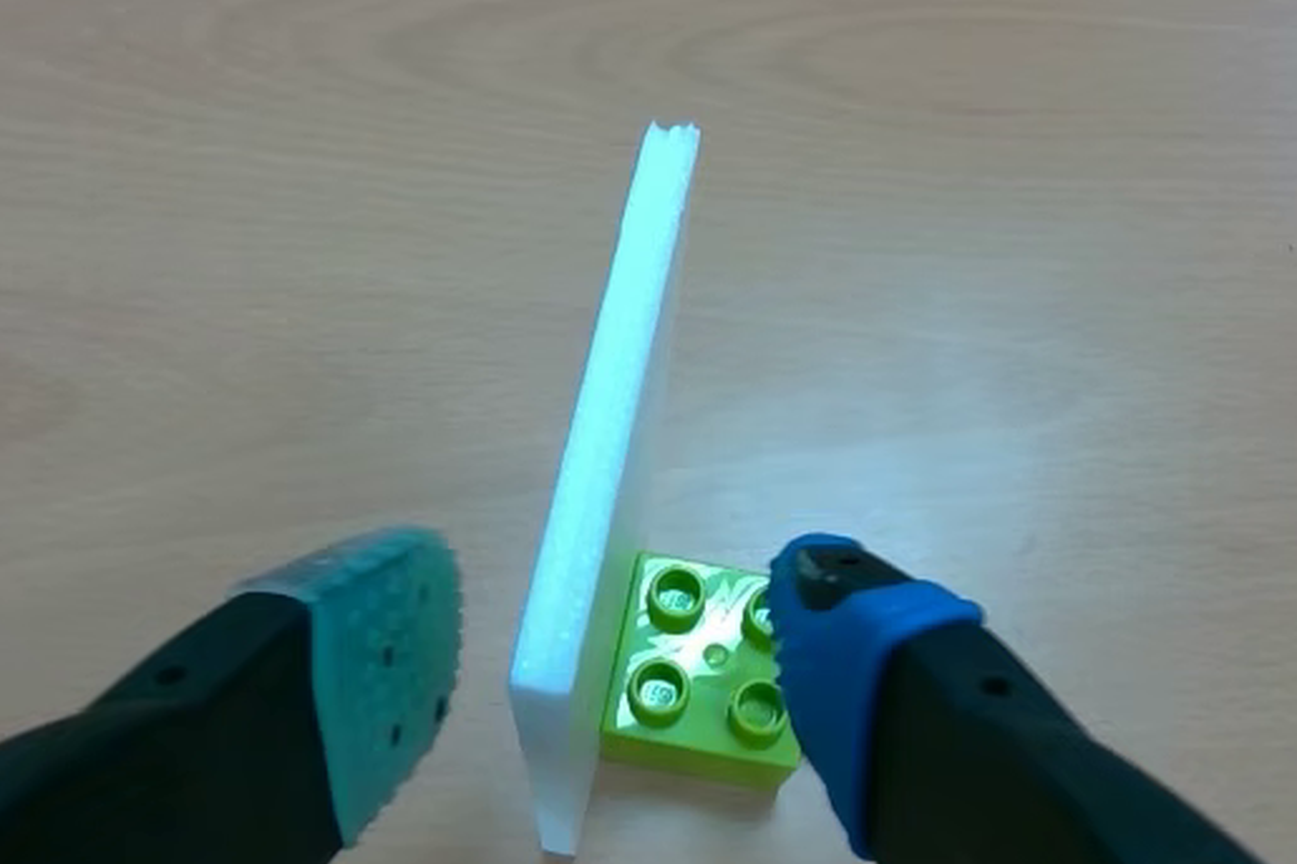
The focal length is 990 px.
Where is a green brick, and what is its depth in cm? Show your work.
Position in the image: (693, 701)
Edges: (695, 773), (734, 570)
Size in pixels = √((734 − 695)² + (773 − 570)²) = 207 px
Physical size ≈ 3.5 cm
Depth = focal length × physical size ÷ size in pixels = 990 × 3.5 ÷ 207 = 16.7 cm
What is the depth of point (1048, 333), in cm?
23.1
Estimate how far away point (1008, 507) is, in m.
0.21
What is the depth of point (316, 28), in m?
0.25
